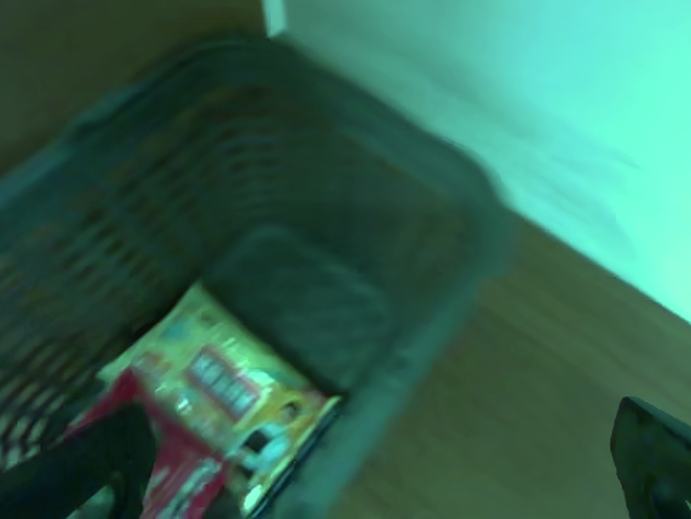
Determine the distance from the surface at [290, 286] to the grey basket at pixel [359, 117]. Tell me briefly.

They're about 25.3 centimetres apart.

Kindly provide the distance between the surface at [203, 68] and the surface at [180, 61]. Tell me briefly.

It comes to 2.0 centimetres.

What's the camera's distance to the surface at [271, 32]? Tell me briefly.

About 72.2 centimetres from the camera.

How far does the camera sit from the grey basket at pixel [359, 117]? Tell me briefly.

Approximately 37.3 centimetres.

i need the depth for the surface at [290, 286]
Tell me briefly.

Somewhere near 56.6 centimetres.

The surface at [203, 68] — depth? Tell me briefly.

The depth is 38.1 centimetres.

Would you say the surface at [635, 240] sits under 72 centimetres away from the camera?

Yes

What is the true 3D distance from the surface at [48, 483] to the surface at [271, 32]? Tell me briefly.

About 75.6 centimetres.

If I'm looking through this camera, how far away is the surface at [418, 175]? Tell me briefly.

It's about 36.6 centimetres away.

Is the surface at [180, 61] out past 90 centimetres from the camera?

No

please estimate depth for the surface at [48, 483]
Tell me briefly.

It's about 7.0 centimetres away.

